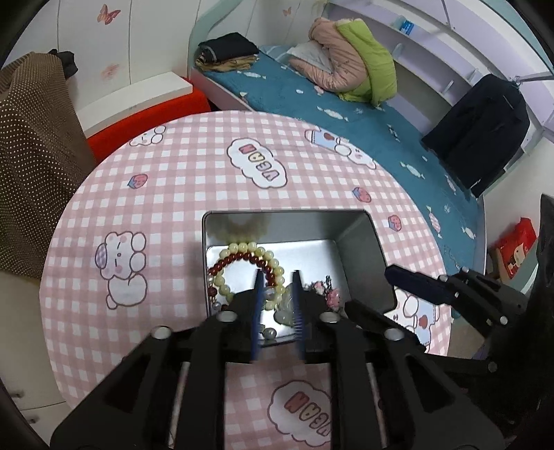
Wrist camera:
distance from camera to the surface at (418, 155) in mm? 1030 millimetres
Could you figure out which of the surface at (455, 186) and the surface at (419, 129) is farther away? The surface at (419, 129)
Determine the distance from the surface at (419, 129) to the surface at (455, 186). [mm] 559 millimetres
